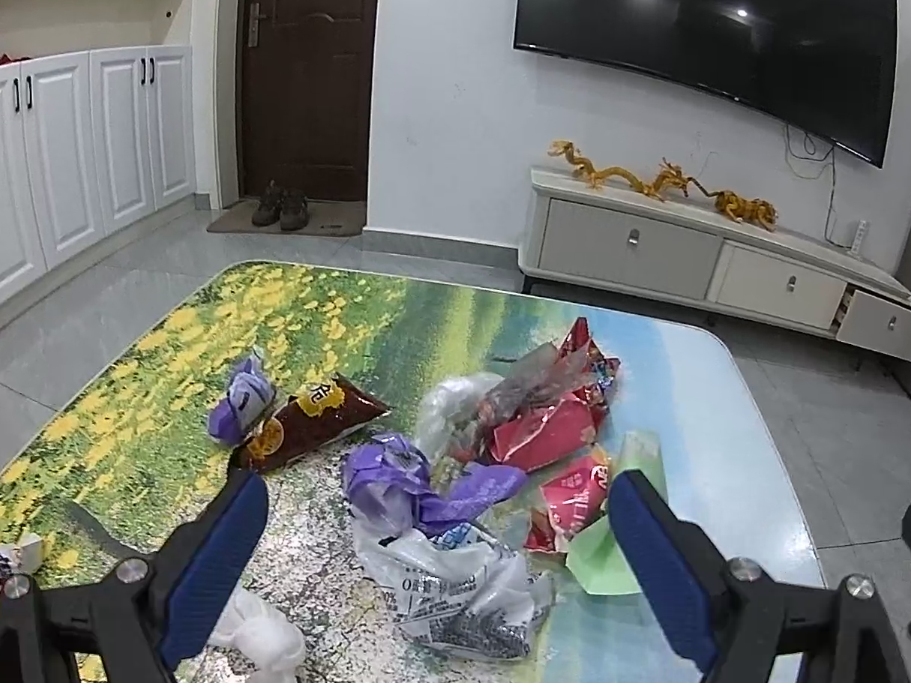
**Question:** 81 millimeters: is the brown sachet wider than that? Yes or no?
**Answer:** no

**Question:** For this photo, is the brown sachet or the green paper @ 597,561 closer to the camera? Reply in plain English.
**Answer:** The green paper is closer.

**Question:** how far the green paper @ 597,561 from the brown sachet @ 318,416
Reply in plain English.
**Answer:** Approximately 181 millimeters.

